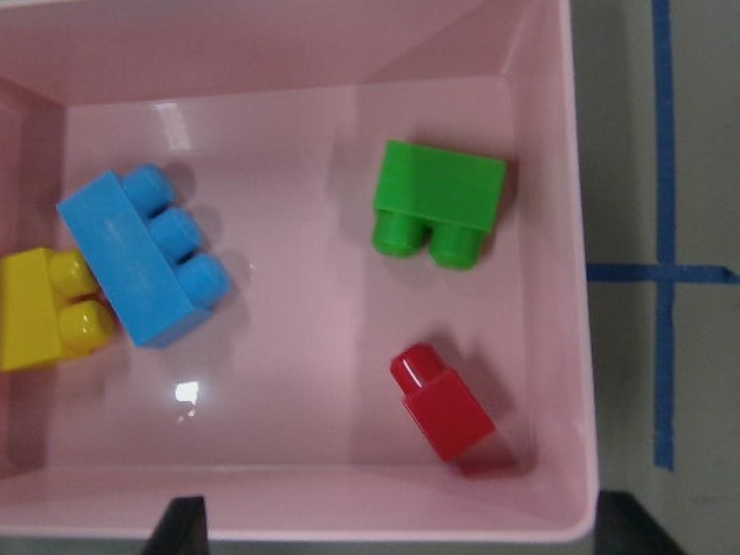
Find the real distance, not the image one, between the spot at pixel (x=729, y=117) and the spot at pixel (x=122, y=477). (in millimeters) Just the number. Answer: 389
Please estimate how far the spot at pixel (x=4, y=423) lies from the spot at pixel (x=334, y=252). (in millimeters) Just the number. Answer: 219
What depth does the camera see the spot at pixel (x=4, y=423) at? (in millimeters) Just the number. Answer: 369
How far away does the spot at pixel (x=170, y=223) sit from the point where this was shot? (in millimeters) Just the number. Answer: 348
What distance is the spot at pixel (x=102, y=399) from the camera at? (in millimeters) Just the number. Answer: 370
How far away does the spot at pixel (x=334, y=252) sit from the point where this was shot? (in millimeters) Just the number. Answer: 367
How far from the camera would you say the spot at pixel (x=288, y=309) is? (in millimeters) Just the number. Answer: 366
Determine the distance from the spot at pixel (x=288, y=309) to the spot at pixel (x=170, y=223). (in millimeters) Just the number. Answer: 81
